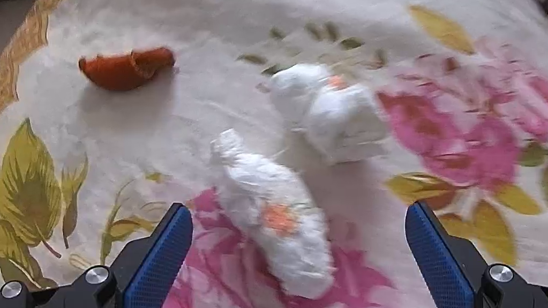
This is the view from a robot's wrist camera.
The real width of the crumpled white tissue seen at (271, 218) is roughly 3.5 centimetres.
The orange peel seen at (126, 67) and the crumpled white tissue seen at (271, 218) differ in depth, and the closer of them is the crumpled white tissue.
